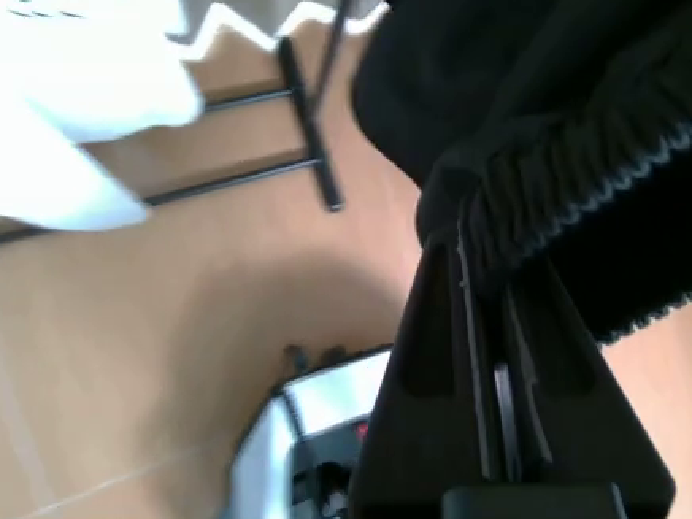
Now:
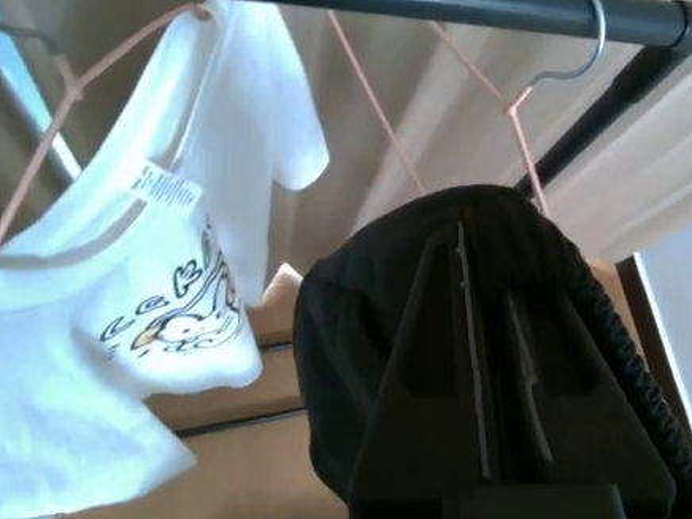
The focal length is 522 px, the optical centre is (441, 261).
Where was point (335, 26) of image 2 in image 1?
out of view
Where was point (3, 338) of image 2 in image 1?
out of view
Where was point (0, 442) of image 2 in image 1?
out of view
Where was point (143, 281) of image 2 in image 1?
out of view
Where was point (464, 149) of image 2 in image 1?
out of view
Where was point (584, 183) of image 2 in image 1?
out of view
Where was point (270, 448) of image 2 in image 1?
[242, 210]
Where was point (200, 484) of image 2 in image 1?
[174, 252]
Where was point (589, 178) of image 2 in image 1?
out of view
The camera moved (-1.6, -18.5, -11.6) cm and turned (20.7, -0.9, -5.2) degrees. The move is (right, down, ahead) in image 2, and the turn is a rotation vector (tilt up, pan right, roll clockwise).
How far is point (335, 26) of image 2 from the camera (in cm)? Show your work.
In image 1: out of view, so can't triangulate
Depth by eye ≈ 56.3 cm
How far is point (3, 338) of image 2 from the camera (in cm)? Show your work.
In image 1: out of view, so can't triangulate
Depth by eye ≈ 24.9 cm
